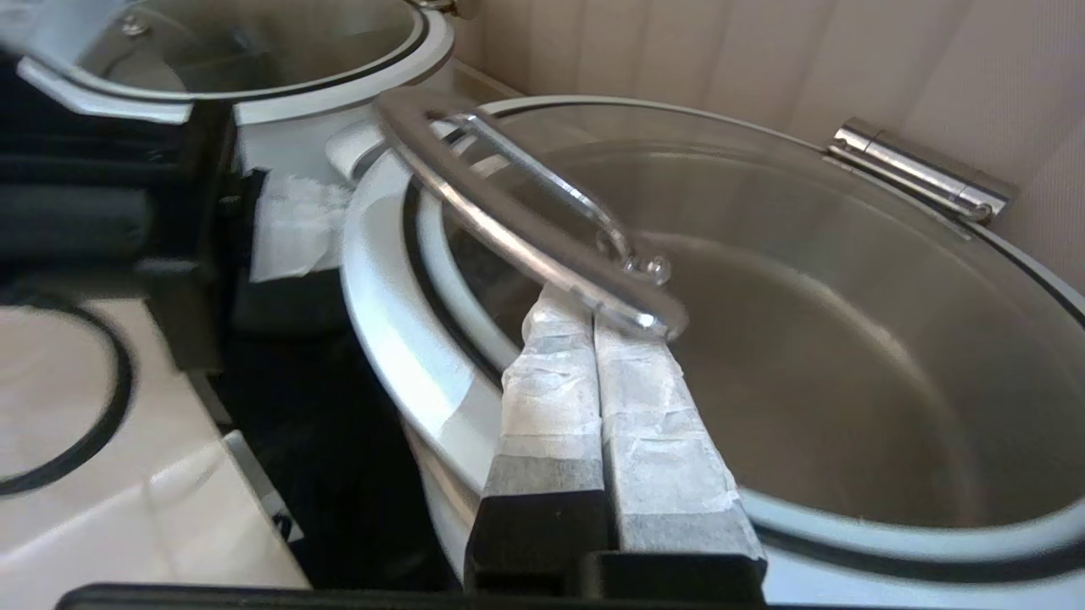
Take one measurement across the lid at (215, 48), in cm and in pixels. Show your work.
Real size ≈ 26.2 cm
Opposite edges: (88, 48), (411, 48)
Size in pixels = 411 - 88 = 323 px
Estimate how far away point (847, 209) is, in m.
0.318
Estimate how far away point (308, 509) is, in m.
0.286
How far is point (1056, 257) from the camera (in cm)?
32.9
